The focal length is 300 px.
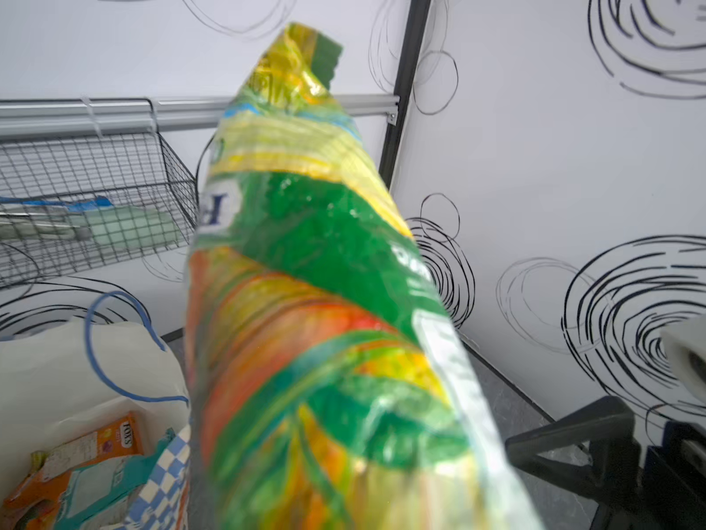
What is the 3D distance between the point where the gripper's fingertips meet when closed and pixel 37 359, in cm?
42.0

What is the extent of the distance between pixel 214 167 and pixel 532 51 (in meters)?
0.636

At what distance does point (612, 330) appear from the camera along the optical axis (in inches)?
20.80

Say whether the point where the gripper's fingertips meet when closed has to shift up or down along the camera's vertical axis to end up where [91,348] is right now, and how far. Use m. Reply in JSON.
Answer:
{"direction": "down", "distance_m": 0.041}

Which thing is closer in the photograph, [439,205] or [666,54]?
[666,54]

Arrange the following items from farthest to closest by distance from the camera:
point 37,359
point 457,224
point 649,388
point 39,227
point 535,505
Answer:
1. point 457,224
2. point 649,388
3. point 37,359
4. point 39,227
5. point 535,505

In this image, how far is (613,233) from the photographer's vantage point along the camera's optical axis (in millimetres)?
490

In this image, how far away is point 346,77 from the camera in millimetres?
613

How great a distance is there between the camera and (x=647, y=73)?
41.4 centimetres

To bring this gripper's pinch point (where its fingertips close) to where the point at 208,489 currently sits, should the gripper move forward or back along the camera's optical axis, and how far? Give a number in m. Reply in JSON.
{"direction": "back", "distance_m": 0.042}

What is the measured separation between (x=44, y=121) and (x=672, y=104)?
0.813 metres

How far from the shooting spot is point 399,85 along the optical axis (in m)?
0.701

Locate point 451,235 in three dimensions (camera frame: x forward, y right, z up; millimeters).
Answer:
(734, 244, 67)

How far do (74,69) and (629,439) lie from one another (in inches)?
25.37

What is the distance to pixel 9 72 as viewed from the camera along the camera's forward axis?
0.343 meters

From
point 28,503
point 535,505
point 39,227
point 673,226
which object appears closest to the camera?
point 535,505

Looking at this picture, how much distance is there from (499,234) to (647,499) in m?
0.518

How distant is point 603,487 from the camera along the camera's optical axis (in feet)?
0.617

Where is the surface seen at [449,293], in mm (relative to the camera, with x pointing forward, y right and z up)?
(790, 257, -73)

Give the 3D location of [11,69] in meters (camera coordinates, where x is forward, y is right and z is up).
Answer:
(0.343, -0.394, 0.211)

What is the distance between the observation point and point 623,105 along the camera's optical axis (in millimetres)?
441

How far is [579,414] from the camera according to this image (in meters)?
0.190

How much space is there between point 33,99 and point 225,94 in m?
0.232

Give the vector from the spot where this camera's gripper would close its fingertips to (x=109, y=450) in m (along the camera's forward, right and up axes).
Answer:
(0.343, -0.362, -0.206)

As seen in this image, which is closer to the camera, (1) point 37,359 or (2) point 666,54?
(1) point 37,359

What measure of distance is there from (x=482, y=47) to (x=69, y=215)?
693 millimetres

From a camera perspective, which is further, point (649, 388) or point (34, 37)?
point (649, 388)
